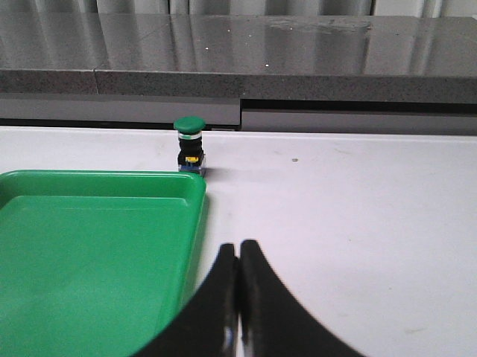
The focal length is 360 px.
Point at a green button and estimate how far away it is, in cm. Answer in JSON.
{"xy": [188, 124], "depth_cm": 43.9}
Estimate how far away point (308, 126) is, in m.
0.596
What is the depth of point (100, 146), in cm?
55.8
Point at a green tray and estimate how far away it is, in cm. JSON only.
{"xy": [97, 245], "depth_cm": 37.0}
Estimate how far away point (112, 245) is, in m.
0.369
